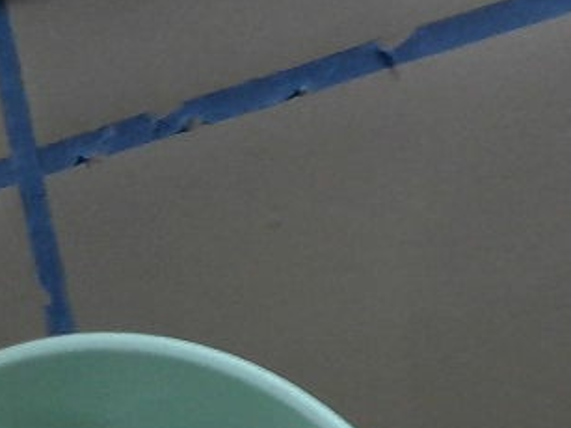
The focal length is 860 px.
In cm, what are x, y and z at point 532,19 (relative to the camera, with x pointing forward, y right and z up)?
(24.8, 7.3, 5.8)

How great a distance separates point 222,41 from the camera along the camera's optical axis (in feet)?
0.92

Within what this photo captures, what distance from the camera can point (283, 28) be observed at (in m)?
0.27

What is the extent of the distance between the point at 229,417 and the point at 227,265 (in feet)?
0.31

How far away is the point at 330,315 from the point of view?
261 mm

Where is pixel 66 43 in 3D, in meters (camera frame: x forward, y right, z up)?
(0.300, -0.071, 0.056)

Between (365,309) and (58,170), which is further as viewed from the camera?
(58,170)

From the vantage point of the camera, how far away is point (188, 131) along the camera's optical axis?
282 millimetres

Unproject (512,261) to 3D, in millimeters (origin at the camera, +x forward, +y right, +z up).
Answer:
(244, 66, -14)

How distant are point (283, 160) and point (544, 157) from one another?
0.08m

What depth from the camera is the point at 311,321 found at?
10.36 inches

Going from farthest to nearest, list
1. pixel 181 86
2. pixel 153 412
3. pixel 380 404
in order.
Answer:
1. pixel 181 86
2. pixel 380 404
3. pixel 153 412

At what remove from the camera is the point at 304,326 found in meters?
0.26

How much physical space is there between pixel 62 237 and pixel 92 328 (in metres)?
0.03

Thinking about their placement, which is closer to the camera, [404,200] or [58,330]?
[404,200]

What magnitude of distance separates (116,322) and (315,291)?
6.8cm

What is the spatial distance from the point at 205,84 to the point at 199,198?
3.6 centimetres

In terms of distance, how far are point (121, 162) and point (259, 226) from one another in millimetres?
52

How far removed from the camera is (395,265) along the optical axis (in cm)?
25.6

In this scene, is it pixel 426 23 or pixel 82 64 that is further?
pixel 82 64

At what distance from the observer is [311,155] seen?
26.8 centimetres

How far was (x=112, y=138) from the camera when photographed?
0.29 metres

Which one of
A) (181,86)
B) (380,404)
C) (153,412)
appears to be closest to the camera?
(153,412)
